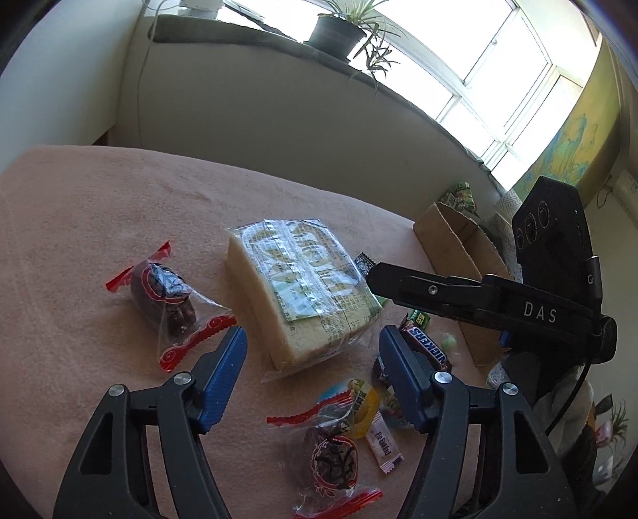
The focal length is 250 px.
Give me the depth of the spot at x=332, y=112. Depth: 571 mm.
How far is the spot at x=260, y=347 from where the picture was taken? Depth: 150 mm.
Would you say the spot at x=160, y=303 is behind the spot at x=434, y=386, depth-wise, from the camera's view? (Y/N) Y
